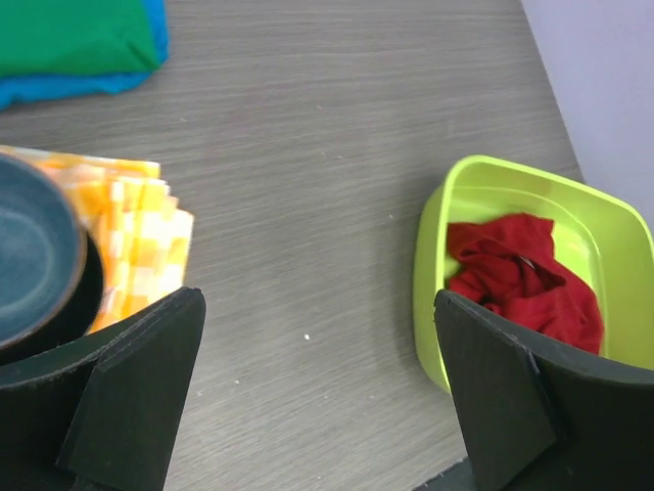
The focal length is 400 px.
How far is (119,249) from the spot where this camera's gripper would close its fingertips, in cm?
25.5

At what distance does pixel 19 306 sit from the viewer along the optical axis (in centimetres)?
30.1

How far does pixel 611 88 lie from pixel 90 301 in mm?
738

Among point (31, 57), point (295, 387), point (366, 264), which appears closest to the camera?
point (31, 57)

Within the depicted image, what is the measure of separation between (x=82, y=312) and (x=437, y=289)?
1.015 feet

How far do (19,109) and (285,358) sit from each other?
32.7 centimetres

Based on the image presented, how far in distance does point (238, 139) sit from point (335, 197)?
12.1 centimetres

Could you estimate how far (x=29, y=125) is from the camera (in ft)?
1.140

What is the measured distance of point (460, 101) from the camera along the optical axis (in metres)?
0.553

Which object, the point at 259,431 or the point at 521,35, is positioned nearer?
the point at 259,431

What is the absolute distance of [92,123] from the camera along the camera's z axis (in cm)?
36.7

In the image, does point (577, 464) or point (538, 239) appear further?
point (538, 239)

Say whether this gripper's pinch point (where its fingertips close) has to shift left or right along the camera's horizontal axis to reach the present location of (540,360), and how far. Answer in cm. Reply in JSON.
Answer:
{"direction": "right", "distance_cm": 4.6}

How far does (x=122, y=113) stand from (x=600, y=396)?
425mm

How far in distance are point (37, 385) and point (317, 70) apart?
47.2 centimetres

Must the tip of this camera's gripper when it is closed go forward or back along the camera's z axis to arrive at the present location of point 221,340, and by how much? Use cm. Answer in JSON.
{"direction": "forward", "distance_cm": 22.6}

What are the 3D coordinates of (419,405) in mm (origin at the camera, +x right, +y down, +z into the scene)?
(101, 174, 442)

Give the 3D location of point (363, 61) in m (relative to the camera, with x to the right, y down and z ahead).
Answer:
(0.044, -0.233, 0.501)

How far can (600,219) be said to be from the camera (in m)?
0.543

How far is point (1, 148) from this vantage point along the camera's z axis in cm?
33.3

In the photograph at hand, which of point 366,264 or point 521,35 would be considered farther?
point 521,35

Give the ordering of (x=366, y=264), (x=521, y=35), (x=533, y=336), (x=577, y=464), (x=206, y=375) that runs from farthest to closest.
(x=521, y=35) → (x=366, y=264) → (x=206, y=375) → (x=533, y=336) → (x=577, y=464)

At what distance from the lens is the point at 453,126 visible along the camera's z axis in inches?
21.22

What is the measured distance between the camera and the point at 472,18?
595mm

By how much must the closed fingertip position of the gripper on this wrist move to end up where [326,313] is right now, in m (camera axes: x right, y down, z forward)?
(0.002, 0.051, 0.271)

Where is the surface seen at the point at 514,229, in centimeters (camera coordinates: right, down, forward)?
(23.4, -2.3, 50.1)

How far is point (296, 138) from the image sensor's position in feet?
1.462
